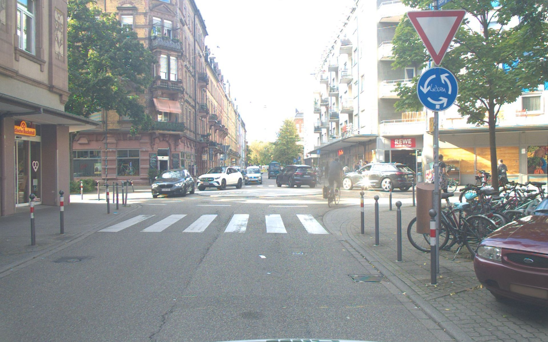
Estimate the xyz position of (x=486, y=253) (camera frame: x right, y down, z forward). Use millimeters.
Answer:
(2256, 883, 4997)

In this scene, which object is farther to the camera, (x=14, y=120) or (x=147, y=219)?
(x=14, y=120)

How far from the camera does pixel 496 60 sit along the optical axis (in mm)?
11290

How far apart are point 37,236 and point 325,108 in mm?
52013

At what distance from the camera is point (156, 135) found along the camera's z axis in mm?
39336

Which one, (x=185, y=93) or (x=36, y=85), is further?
(x=185, y=93)

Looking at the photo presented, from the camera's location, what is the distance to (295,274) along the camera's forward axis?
6.76 metres

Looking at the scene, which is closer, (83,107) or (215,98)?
(83,107)

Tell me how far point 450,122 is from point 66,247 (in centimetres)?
2867

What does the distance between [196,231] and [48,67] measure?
9.88m

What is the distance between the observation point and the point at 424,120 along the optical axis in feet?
108

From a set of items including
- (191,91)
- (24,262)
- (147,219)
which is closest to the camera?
(24,262)

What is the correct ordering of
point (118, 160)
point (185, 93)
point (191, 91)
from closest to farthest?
point (118, 160), point (185, 93), point (191, 91)

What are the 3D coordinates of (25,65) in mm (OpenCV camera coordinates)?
(-8343, -3215, 15197)

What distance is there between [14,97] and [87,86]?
823 inches

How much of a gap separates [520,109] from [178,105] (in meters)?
27.2

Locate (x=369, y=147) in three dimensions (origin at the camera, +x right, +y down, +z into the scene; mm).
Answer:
(7411, -1608, 37424)

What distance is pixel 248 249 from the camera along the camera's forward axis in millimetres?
8670

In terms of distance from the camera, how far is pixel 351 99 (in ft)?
145

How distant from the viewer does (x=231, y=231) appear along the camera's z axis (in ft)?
36.0

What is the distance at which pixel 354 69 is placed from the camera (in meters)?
41.8

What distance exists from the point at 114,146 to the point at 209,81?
29.4 metres

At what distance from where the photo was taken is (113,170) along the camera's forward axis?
39.6 m
